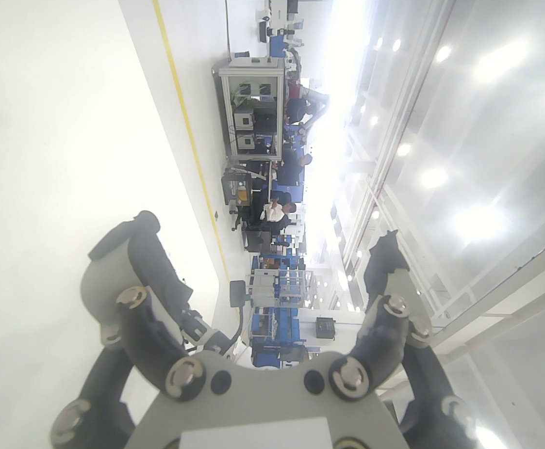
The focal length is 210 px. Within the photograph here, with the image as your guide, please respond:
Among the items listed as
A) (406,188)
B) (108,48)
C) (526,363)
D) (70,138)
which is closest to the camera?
(70,138)

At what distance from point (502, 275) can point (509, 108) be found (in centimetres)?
262.6

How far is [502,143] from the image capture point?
11.315ft

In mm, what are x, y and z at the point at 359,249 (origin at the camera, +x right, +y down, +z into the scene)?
(3000, 885, 7392)

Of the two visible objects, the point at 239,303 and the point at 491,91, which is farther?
the point at 491,91

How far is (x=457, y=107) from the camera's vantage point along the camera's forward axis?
422.2 cm

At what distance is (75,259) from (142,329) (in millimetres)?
308

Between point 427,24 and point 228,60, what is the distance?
4.582m

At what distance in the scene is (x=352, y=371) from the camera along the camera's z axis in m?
0.061

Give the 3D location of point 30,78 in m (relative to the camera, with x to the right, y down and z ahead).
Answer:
(-0.258, -0.155, 0.234)

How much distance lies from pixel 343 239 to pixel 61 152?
7.921 metres

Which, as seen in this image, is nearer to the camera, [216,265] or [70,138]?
[70,138]

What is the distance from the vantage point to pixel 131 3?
4.373ft

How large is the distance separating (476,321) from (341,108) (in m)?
6.453

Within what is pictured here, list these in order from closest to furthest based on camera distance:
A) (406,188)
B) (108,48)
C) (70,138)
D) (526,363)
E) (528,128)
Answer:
(70,138), (108,48), (528,128), (526,363), (406,188)

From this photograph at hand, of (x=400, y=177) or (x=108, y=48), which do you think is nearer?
(x=108, y=48)

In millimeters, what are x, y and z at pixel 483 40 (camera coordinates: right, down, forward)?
(3651, -3168, 3787)

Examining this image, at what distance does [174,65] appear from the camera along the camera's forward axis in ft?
6.079

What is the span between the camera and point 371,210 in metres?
6.808

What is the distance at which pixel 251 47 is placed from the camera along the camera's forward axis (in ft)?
16.446

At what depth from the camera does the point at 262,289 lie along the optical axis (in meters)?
6.326

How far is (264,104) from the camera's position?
133.42 inches

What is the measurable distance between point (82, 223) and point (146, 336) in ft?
1.045
